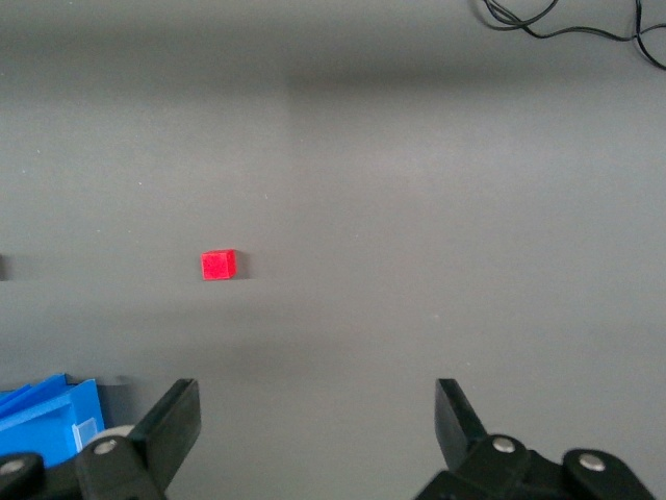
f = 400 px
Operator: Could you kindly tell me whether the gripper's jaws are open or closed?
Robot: Open
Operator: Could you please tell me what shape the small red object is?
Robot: A cube
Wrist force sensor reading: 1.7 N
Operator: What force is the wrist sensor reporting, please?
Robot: The wrist force sensor is reporting 1.7 N.
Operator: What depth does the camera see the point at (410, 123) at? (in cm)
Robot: 54.2 centimetres
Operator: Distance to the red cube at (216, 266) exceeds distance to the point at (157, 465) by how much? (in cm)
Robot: 41.6 centimetres
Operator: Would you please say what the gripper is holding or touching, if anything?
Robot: The gripper isn't holding anything.
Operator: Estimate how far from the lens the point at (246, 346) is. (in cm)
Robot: 58.7 centimetres
